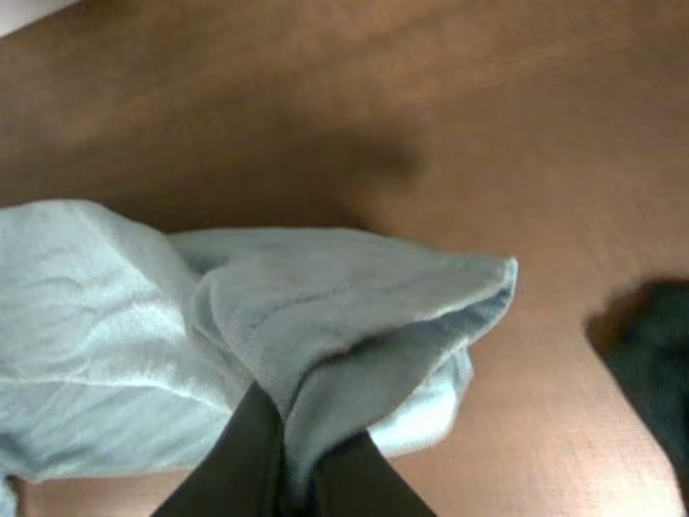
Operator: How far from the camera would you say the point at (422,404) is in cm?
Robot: 28.8 centimeters.
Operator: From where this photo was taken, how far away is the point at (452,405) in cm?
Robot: 28.9 centimeters.
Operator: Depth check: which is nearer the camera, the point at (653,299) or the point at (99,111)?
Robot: The point at (653,299).
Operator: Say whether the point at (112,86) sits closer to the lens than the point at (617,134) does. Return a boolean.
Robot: False
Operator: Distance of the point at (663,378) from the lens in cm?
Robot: 26.7 centimeters.
